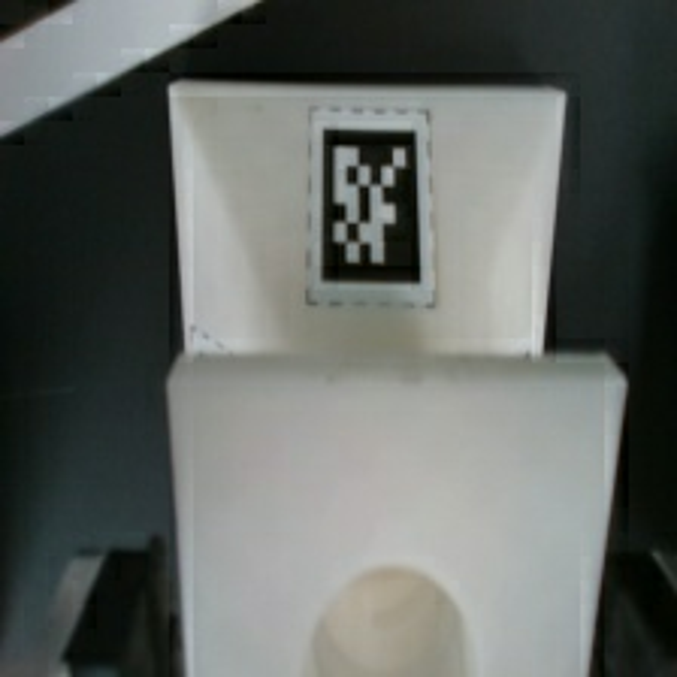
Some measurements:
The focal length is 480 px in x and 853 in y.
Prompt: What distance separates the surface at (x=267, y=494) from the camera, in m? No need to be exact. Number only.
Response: 0.06

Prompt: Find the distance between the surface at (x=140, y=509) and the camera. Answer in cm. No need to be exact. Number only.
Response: 13

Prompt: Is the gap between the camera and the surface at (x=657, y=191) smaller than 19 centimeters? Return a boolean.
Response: true

